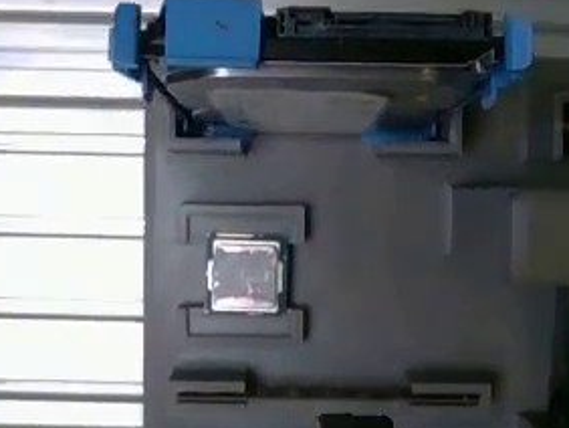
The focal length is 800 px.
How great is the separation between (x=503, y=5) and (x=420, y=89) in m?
0.159

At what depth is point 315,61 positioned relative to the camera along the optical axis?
0.730 feet

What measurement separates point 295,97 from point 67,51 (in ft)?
0.523

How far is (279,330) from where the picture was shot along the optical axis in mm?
364

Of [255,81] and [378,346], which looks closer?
[255,81]

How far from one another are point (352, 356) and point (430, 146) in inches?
4.19

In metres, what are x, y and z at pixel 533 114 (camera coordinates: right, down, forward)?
(0.114, -0.046, 0.364)

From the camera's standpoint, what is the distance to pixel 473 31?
222 mm

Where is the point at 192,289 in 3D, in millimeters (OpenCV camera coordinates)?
(-42, 35, 368)

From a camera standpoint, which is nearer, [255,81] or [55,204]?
[255,81]

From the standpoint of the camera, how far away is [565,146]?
339 millimetres

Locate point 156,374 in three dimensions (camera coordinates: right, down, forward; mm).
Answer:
(-60, 75, 373)

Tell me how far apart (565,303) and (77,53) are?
248mm

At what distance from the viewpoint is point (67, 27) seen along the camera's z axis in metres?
0.377

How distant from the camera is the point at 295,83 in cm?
23.9

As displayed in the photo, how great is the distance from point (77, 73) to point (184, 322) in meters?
0.127

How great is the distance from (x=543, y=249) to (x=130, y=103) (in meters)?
0.216

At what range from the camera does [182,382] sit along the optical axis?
0.353m

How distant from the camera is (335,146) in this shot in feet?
1.208

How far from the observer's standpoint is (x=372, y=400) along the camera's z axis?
14.41 inches
